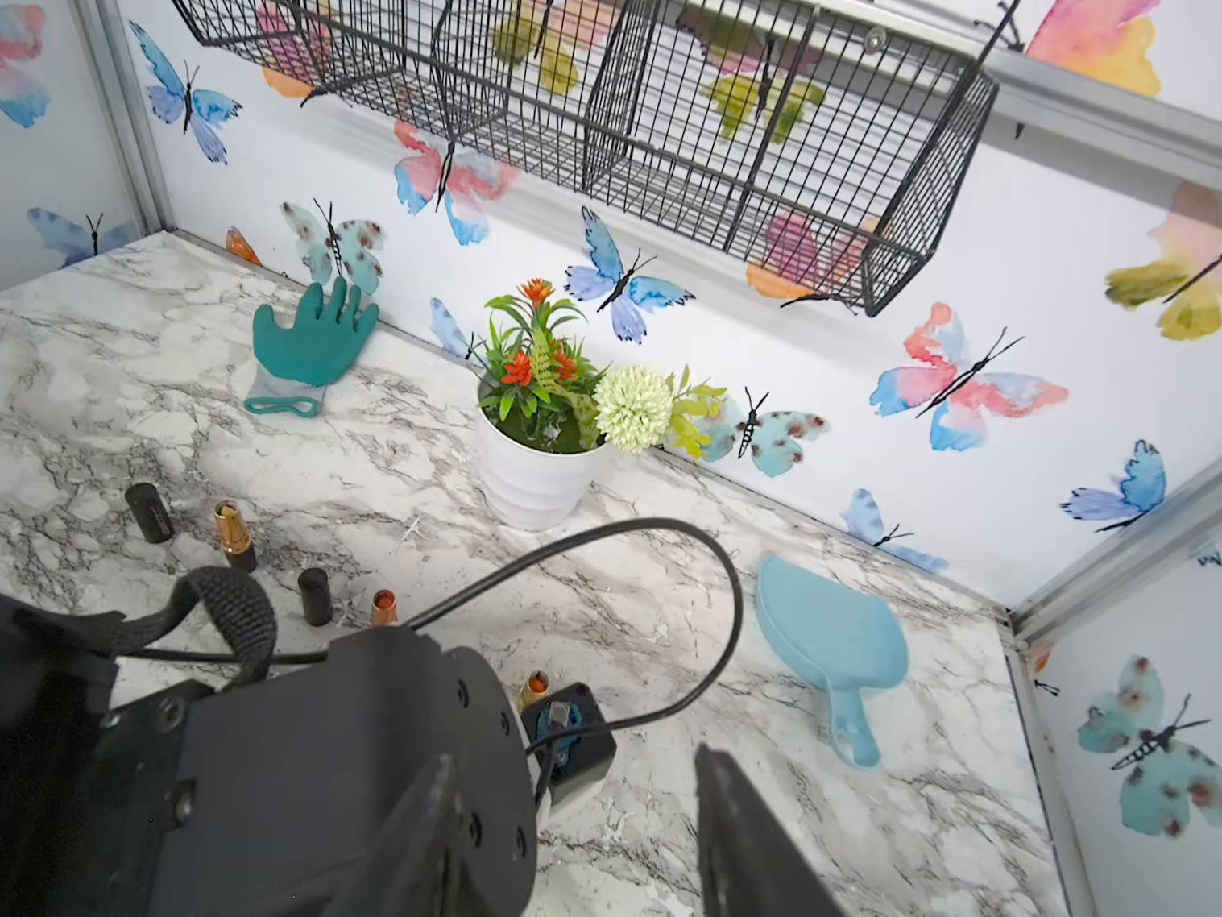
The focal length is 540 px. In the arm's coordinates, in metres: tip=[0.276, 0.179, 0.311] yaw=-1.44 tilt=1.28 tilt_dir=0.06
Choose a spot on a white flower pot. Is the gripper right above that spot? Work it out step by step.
White flower pot: pixel (536, 485)
Where the gripper would land: (527, 856)
Offset right in the picture ≈ 0.021 m
Offset up in the picture ≈ 0.292 m
Picture right, in the arm's axes = (cos(yaw), sin(yaw)) = (cos(-1.44), sin(-1.44)) = (0.130, -0.991)
Picture up, in the arm's axes = (-sin(yaw), cos(yaw)) = (0.991, 0.130)
Move = offset right · picture right + offset up · picture up = 0.021 · (0.130, -0.991) + 0.292 · (0.991, 0.130) = (0.292, 0.017) m
Target = tip + move = (0.276, 0.179) + (0.292, 0.017) = (0.568, 0.196) m
Distance to move = √(0.292² + 0.017²) = 0.292 m
Lined up (within 0.02 m)? 0.292 ≥ 0.02, so no
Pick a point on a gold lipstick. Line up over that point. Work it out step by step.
Gold lipstick: pixel (235, 538)
Where the gripper would land: (527, 856)
Offset right in the picture ≈ -0.195 m
Offset up in the picture ≈ 0.224 m
Picture right, in the arm's axes = (cos(yaw), sin(yaw)) = (cos(-1.44), sin(-1.44)) = (0.130, -0.991)
Picture up, in the arm's axes = (-sin(yaw), cos(yaw)) = (0.991, 0.130)
Move = offset right · picture right + offset up · picture up = -0.195 · (0.130, -0.991) + 0.224 · (0.991, 0.130) = (0.197, 0.222) m
Target = tip + move = (0.276, 0.179) + (0.197, 0.222) = (0.473, 0.401) m
Distance to move = √(0.197² + 0.222²) = 0.297 m
Lined up to begin with (within 0.02 m)? 0.297 ≥ 0.02, so no
